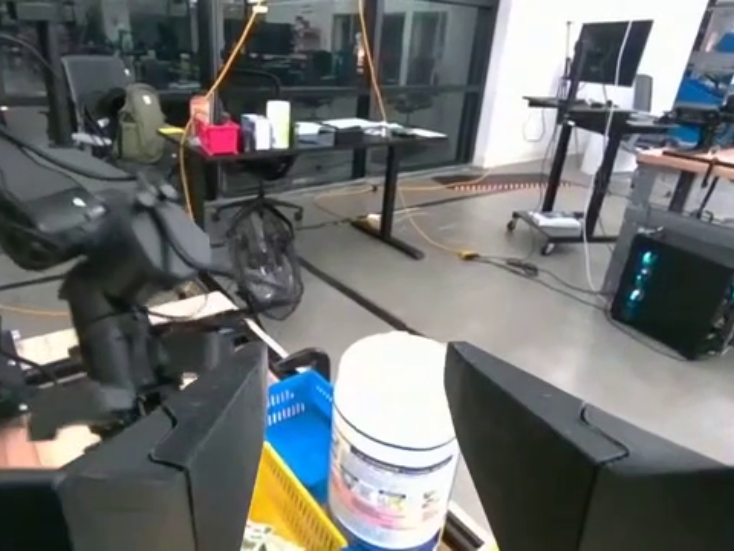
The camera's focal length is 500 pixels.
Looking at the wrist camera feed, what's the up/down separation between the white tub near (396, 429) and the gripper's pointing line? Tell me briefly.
6.7 in down.
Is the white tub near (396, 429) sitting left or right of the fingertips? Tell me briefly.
Right!
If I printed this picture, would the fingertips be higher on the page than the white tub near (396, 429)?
Yes.
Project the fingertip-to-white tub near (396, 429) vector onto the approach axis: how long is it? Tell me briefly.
The white tub near (396, 429): 7.7 in.
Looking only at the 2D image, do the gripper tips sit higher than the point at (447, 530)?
Yes.
